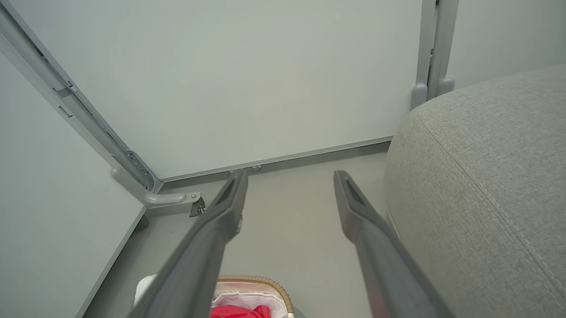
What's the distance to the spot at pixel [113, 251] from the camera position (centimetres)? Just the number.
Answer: 63.0
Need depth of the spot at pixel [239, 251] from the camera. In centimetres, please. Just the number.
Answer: 62.4
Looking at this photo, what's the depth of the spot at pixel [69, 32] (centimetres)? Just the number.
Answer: 53.0
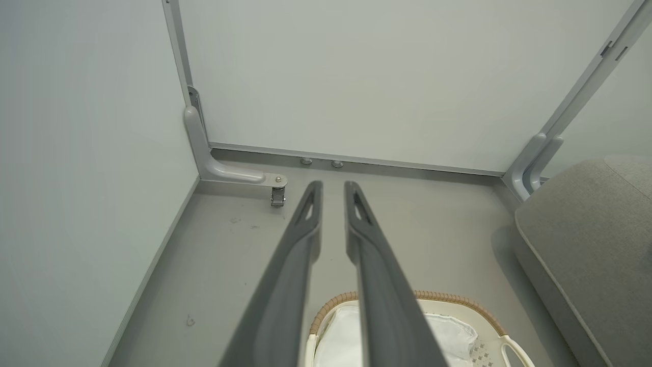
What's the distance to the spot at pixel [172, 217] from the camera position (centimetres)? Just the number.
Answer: 48.4
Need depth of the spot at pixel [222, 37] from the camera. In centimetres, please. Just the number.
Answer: 52.0
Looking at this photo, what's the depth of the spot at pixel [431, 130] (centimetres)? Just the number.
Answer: 69.7
